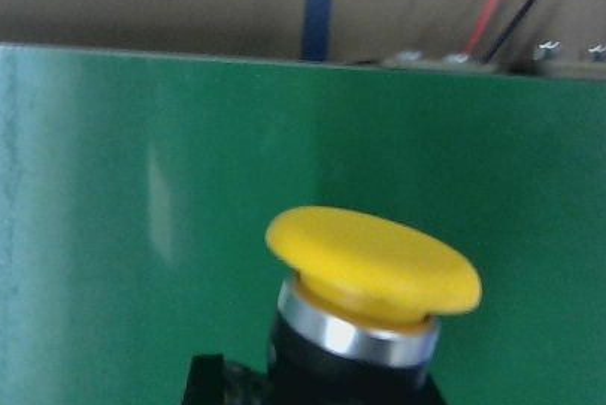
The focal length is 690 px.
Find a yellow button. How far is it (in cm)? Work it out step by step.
Pixel: (375, 272)
Edge pixels: (265, 236), (475, 306)
Apparent size = sqrt((475 - 265)^2 + (306 - 236)^2) = 221 px
True size ≈ 4.4 cm
Distance = focal length * true size / apparent size = 690 * 4.4 / 221 = 13.7 cm
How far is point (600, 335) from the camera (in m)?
0.21
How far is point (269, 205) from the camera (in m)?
0.20
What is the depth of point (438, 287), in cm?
12.9
